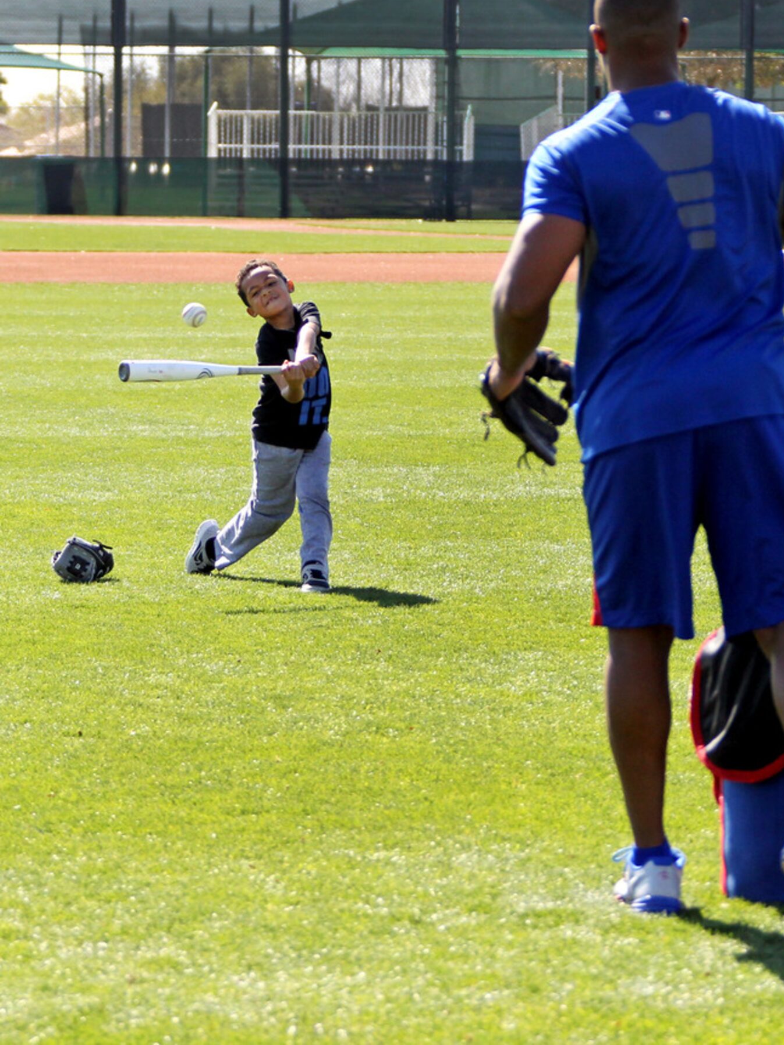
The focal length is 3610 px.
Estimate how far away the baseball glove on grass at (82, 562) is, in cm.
1563.3
